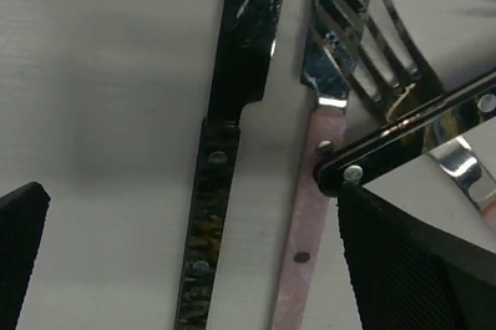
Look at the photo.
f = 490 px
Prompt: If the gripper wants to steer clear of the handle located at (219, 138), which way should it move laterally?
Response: Left.

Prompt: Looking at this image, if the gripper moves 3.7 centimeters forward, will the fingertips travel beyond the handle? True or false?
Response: True.

